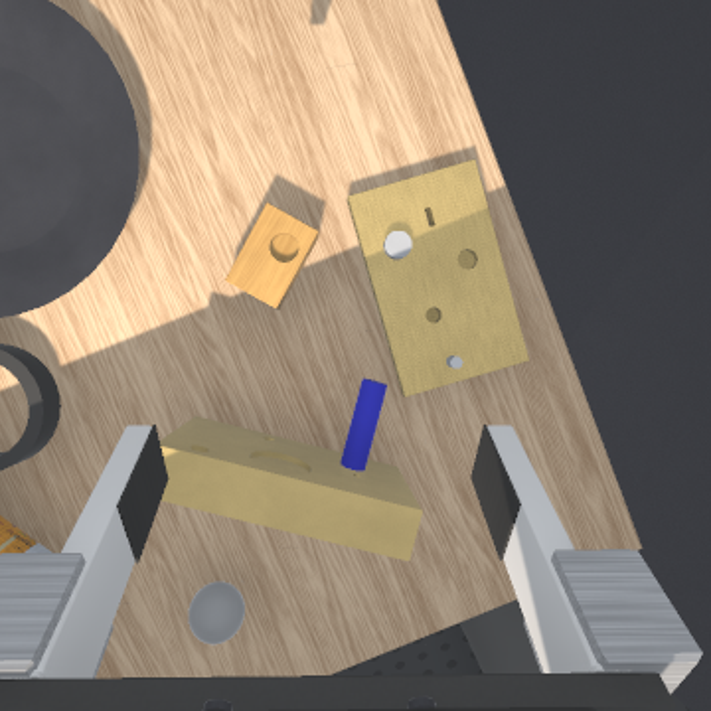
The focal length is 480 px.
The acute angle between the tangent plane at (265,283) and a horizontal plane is 0 degrees.
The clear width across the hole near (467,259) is 0.015 m.
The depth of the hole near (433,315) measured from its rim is 0.011 m.
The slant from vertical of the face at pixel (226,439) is 0 degrees.
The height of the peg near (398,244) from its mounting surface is 0.008 m.
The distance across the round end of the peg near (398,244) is 0.020 m.
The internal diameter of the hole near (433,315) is 0.012 m.
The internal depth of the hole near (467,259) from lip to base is 0.007 m.
